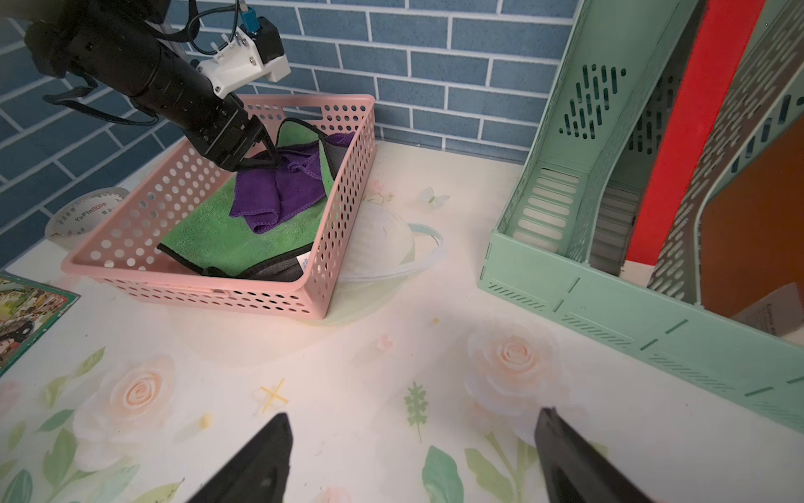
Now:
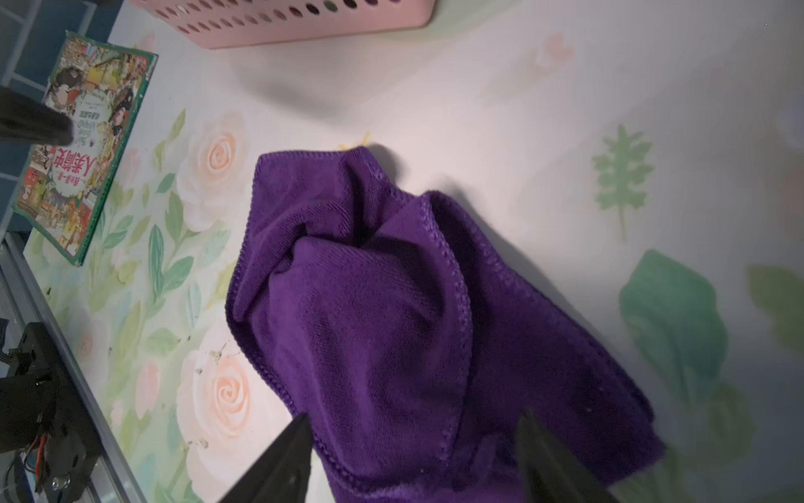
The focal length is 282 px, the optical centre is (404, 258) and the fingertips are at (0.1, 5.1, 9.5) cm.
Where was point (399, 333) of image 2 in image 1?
out of view
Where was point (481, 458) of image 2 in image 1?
out of view
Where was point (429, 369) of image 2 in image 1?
out of view
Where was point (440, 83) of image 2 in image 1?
[328, 352]
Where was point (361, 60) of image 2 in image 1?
[277, 333]
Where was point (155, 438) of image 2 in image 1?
out of view
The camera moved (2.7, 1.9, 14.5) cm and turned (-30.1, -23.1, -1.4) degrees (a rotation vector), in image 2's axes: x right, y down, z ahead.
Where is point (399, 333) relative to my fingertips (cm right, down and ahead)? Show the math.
Same point in image 1: out of view, so can't triangulate
Depth ≈ 12.4 cm
Right of the camera ≈ -0.2 cm
Down from the camera ≈ 3.0 cm
Offset = (right, down, depth) − fingertips = (-0.2, 3.0, 12.4) − (0.1, 5.1, 9.5) = (-0.3, -2.1, 2.9) cm
Between the fingers? no
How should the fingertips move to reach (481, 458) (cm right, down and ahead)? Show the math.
Same point in image 1: out of view, so can't triangulate
Depth ≈ 12.0 cm
Right of the camera ≈ 3.3 cm
Down from the camera ≈ 7.9 cm
Offset = (right, down, depth) − fingertips = (3.3, 7.9, 12.0) − (0.1, 5.1, 9.5) = (3.2, 2.8, 2.5) cm
Between the fingers? no
